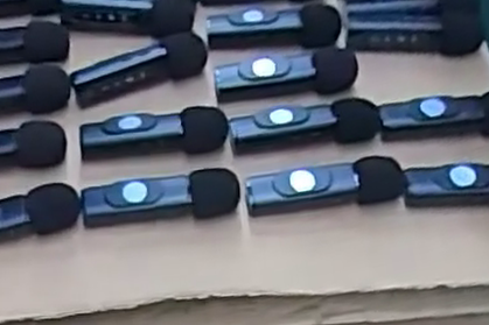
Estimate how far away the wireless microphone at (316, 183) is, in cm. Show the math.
Edges: (245, 199), (405, 174)
Physical size across the line of sight ≈ 6.7 cm
Size in the image = √((405 − 245)² + (199 − 174)²) = 162 px
Focal length ≈ 840 px
Distance = focal length × physical size ÷ size in the image = 840 × 6.7 ÷ 162 = 34.7 cm
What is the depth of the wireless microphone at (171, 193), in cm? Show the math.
Edges: (83, 211), (239, 189)
Physical size across the line of sight ≈ 6.5 cm
Size in the image = √((239 − 83)² + (211 − 189)²) = 158 px
Distance = focal length × physical size ÷ size in the image = 840 × 6.5 ÷ 158 = 34.6 cm
